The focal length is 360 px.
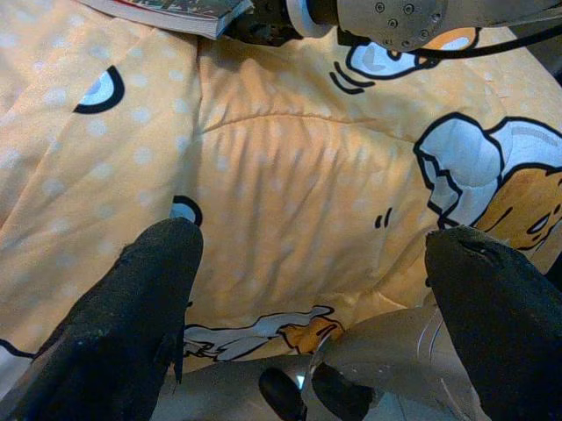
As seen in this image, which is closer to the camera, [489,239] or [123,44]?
[489,239]

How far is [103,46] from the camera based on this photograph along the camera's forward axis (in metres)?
0.235

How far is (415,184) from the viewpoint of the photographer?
327 mm

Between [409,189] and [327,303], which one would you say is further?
[327,303]

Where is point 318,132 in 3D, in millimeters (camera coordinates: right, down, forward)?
(27, -65, 294)

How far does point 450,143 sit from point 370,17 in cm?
17.2

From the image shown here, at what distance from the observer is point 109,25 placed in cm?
25.4

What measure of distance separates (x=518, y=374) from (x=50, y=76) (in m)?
0.262

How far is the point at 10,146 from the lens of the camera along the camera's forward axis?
7.84 inches

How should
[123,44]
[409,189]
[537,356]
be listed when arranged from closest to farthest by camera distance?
[537,356] → [123,44] → [409,189]

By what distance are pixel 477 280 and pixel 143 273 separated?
7.0 centimetres

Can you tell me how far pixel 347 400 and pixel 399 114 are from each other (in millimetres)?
340

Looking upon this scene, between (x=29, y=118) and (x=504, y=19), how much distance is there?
26.4cm

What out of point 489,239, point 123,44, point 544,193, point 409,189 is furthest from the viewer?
point 544,193

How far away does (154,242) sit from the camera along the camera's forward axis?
0.080m

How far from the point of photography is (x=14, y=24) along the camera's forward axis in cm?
23.0

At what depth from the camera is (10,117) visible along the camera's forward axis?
0.203m

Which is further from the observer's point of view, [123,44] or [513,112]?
[513,112]

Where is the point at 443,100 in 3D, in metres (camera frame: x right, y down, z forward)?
(0.156, -0.111, 0.353)

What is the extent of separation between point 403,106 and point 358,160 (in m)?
0.081

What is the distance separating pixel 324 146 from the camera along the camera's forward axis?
0.293 m

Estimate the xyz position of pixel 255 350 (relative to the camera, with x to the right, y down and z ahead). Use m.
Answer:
(-0.043, 0.198, 0.515)

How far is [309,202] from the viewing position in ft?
0.991
